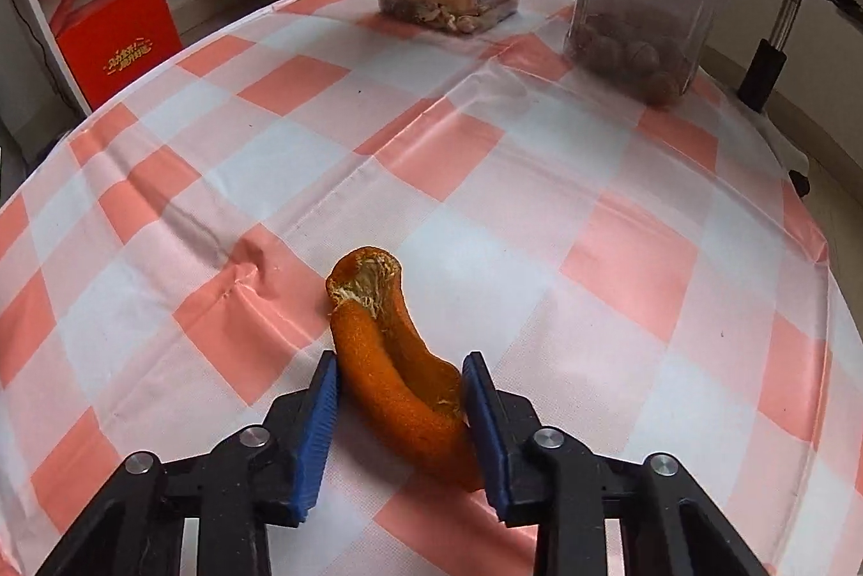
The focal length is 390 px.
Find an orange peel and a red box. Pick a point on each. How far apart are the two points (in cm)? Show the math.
Orange peel: pixel (405, 390), depth ≈ 11.1 cm
Red box: pixel (118, 36), depth ≈ 55.3 cm
Difference across the image ≈ 79.7 cm
Depth difference = 55.3 − 11.1 = 44.2 cm
Total distance = √(difference across the image² + depth difference²) = √(79.7² + 44.2²) = 91.1 cm
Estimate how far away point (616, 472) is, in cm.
7.0
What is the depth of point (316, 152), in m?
0.185
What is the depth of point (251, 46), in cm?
26.4
